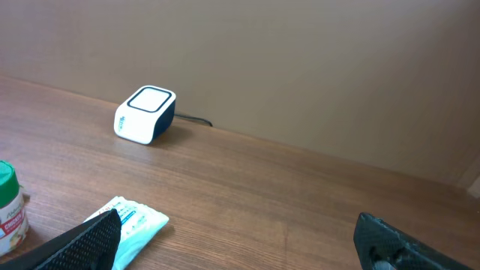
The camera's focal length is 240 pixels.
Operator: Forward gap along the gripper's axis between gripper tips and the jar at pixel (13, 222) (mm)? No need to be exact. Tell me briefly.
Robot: Close to 108 mm.
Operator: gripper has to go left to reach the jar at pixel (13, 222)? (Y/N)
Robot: Y.
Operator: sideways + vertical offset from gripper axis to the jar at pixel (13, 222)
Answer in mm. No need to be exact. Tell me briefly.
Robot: You'd move 223 mm to the left and 108 mm down.
